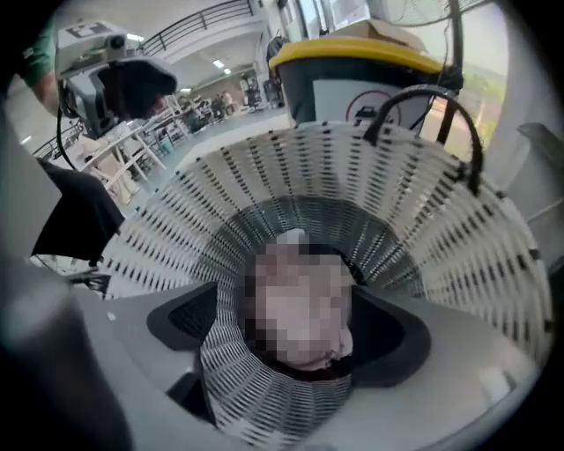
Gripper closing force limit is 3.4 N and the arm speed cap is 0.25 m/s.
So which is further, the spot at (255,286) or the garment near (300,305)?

the spot at (255,286)

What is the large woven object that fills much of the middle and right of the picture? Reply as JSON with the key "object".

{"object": "basket"}

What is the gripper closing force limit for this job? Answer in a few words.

3.4 N

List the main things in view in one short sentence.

There is a woven basket with a pixelated pinkish item in it, gripper jaws, a dark bin with a yellow rim, a cardboard box, and a room with tables and people behind.

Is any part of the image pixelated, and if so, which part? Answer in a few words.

Yes, the middle, slightly below centre.

